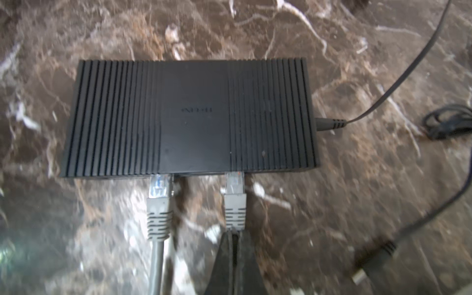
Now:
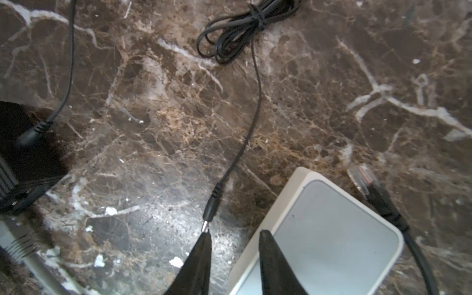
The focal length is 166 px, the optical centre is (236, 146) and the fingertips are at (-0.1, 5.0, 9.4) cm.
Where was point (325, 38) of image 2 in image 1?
out of view
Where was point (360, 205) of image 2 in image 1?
out of view
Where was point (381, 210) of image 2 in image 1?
out of view
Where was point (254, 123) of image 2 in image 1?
[442, 208]
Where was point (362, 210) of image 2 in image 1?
out of view
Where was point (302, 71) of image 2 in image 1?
out of view
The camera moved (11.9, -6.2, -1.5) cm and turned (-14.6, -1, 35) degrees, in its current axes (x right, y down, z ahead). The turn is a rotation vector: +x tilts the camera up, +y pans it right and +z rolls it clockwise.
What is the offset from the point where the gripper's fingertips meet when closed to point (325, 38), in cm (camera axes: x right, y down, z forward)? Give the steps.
Same point in image 1: out of view, so can't triangulate
Estimated depth ≈ 11.9 cm
Right of the camera ≈ 6.4 cm
Down from the camera ≈ -7.2 cm
From the fingertips = (right, down, depth) − fingertips = (6.4, -7.2, 11.9) − (-0.1, 5.0, 9.4) = (6.5, -12.2, 2.5) cm
Between the fingers? no
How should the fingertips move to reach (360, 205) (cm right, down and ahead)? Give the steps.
Same point in image 1: out of view, so can't triangulate
Estimated depth ≈ 9.9 cm
Right of the camera ≈ 7.5 cm
Down from the camera ≈ 3.3 cm
From the fingertips = (right, down, depth) − fingertips = (7.5, 3.3, 9.9) − (-0.1, 5.0, 9.4) = (7.6, -1.7, 0.5) cm
Between the fingers? no
